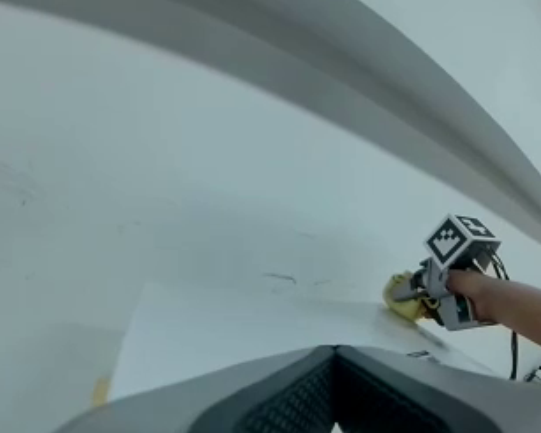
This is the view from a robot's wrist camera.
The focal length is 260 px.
Find the distance between the surface at (314, 259) and the camera. No need to be exact.

about 57 cm

Between the surface at (506, 391) and the surface at (439, 36), how much farther out is the latter? No need to be exact.

about 36 cm

Report the depth value at the surface at (208, 226). No need to be exact.

about 49 cm

Between the surface at (418, 139) and the surface at (418, 389), which is further from where the shot was taken?

the surface at (418, 139)

